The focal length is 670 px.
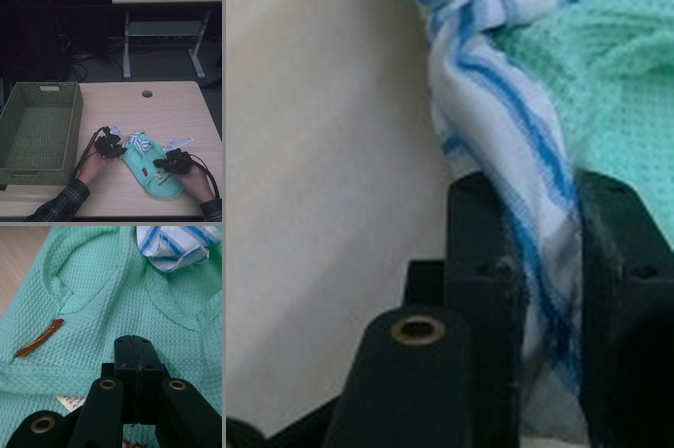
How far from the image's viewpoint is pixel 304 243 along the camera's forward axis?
130mm

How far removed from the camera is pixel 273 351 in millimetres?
123

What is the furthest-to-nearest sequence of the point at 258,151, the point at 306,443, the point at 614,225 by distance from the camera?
the point at 258,151
the point at 614,225
the point at 306,443

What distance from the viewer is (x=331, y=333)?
0.409ft

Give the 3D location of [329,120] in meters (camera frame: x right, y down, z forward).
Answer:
(-0.025, -0.021, 0.138)

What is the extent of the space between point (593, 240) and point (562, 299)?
0.01 metres

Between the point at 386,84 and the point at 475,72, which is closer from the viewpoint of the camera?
the point at 475,72

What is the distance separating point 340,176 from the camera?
134 mm

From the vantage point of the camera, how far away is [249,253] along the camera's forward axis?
0.13 m

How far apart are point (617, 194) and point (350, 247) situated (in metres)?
0.06

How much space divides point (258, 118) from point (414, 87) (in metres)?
0.03

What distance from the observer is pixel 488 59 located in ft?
0.34

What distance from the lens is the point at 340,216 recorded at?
13.2cm

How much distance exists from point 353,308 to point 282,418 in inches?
0.89

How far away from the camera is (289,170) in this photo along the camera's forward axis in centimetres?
13.4

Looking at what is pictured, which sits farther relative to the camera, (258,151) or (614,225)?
(258,151)

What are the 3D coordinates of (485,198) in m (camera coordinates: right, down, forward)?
(0.005, -0.004, 0.098)

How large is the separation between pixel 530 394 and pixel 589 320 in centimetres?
1.4

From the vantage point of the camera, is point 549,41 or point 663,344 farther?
point 549,41

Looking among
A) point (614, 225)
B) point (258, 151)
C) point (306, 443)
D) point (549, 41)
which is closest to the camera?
point (306, 443)

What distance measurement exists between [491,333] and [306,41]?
9.0cm

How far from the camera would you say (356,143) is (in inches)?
5.39

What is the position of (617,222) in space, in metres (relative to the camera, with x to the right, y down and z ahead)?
(0.023, 0.000, 0.090)
